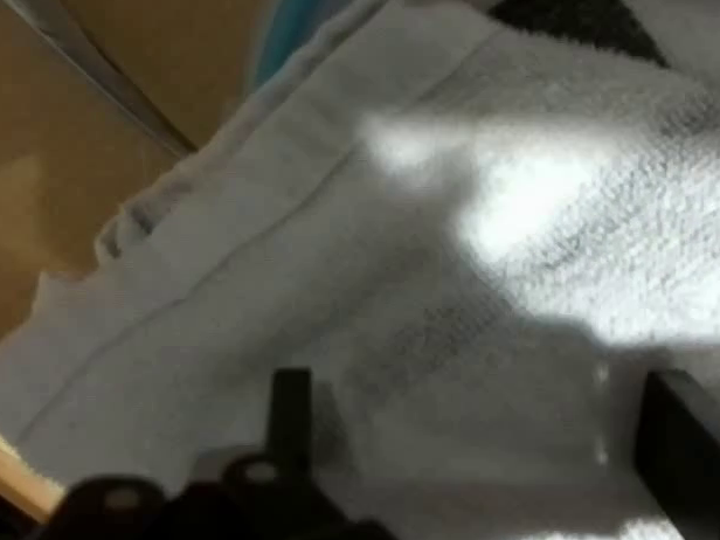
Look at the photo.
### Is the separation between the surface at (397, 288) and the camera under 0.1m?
no

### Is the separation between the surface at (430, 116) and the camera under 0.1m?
no

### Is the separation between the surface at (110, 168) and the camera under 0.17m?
no

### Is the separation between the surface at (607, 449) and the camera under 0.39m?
yes

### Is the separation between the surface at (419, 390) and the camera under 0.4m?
yes

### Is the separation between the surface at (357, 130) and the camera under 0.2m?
yes

